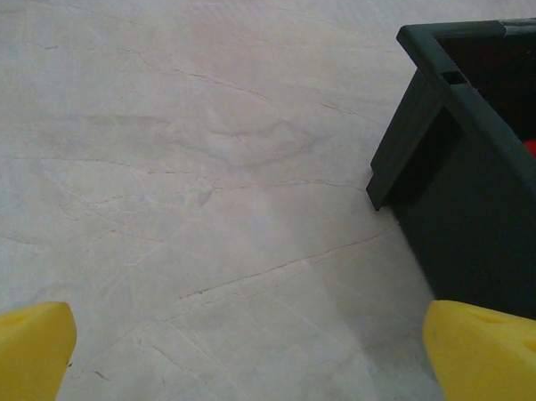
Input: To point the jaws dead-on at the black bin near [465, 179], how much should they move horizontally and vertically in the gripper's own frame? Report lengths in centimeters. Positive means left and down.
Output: -7.6, -2.2
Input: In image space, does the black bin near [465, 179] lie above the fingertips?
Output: yes
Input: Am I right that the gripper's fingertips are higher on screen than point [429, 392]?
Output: yes
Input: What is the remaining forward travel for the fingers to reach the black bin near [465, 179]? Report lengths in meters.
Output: 0.042
